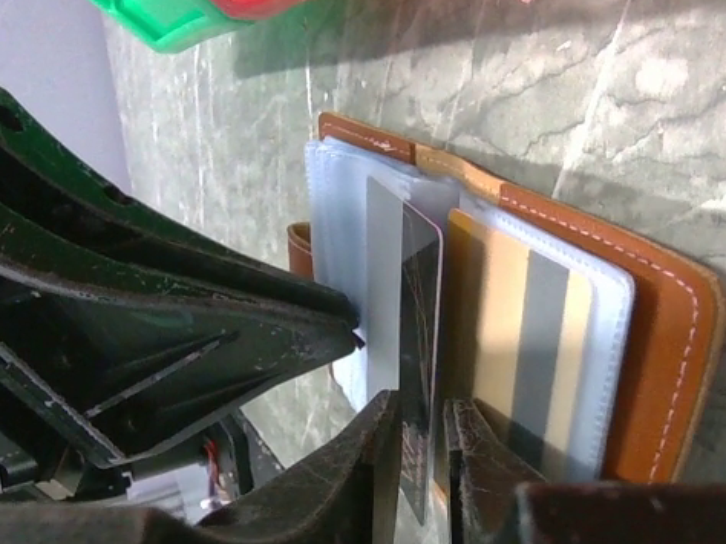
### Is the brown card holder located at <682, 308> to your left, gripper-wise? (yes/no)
No

